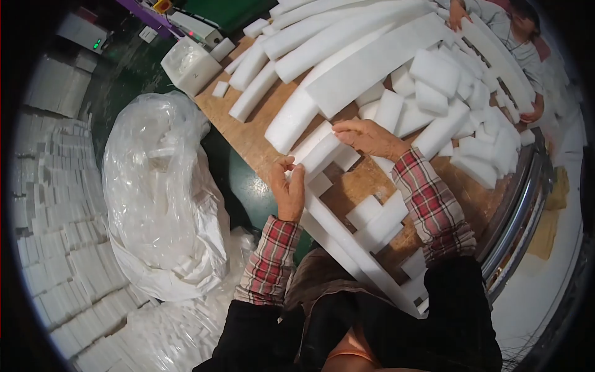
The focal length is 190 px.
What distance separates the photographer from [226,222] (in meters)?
1.025

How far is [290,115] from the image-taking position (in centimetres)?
39.7

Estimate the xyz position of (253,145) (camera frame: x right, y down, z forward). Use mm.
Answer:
(-135, -118, 490)

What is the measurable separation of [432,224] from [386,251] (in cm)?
24.4

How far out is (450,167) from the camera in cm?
43.3

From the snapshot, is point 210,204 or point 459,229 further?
point 210,204

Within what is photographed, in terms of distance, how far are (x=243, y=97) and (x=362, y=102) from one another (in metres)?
0.308

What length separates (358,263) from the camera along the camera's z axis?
13.65 inches

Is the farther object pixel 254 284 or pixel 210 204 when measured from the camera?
pixel 210 204

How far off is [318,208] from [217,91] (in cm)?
46.7

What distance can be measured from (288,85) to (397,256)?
0.557 metres

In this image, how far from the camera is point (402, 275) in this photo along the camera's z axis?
45.1cm

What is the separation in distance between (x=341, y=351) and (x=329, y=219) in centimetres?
23.4

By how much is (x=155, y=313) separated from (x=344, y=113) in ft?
5.907

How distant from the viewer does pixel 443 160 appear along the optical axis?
17.31 inches

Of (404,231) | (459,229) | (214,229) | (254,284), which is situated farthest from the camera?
(214,229)

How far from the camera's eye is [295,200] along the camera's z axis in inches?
13.09

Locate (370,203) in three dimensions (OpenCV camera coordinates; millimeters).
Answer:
(161, 34, 443)

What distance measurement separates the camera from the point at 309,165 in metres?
0.356

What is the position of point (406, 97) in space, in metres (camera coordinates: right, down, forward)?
(0.249, -0.224, 0.380)

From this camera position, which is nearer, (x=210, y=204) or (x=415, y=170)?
(x=415, y=170)

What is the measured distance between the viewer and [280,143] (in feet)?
1.350

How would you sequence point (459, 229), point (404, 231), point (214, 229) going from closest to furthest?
point (459, 229) < point (404, 231) < point (214, 229)
